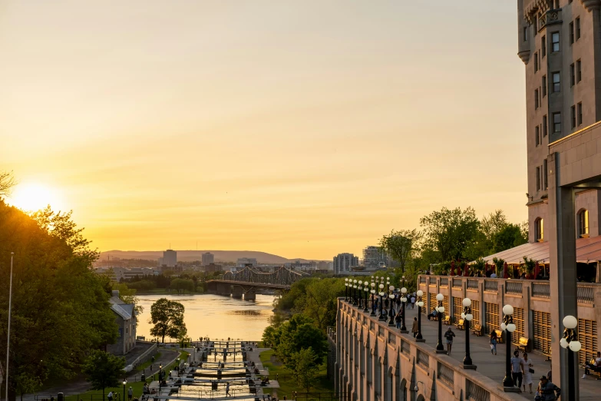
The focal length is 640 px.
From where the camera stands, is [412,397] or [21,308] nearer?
[412,397]

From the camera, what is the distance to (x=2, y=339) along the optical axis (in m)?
51.8

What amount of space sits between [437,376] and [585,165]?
11.1m

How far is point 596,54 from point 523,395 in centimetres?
3223

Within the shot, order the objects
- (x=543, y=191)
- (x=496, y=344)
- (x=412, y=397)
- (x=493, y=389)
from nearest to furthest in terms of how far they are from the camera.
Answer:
(x=493, y=389)
(x=412, y=397)
(x=496, y=344)
(x=543, y=191)

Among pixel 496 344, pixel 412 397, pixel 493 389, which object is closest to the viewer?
pixel 493 389

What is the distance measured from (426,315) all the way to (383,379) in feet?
74.8

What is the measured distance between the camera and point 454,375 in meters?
24.5

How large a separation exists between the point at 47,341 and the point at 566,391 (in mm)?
43840

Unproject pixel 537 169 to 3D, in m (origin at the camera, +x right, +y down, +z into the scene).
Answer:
(21.59, -2.83, 58.12)

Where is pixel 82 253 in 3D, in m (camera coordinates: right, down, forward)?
(-20.99, 5.14, 61.47)

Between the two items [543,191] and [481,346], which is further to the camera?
[543,191]

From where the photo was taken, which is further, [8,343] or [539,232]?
[539,232]

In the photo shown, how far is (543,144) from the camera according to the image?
56188 mm

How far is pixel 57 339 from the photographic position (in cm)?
5278

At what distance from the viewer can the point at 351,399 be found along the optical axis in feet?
206

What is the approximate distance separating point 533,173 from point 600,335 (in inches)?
1338

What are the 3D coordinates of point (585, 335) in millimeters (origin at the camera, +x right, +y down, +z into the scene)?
(12844, 6076, 28797)

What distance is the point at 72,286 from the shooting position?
2217 inches

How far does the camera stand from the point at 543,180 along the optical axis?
5653 cm

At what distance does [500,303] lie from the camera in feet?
130

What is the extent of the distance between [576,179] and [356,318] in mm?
41617

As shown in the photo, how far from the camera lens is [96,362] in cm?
6462
